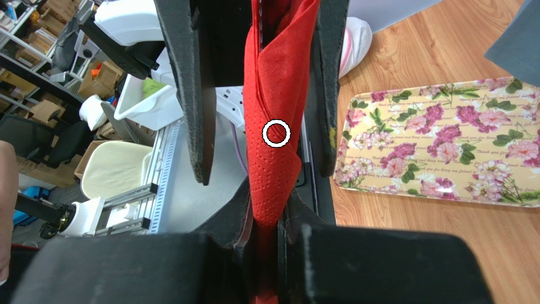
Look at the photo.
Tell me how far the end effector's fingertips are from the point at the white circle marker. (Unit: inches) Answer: It's 3.0 inches.
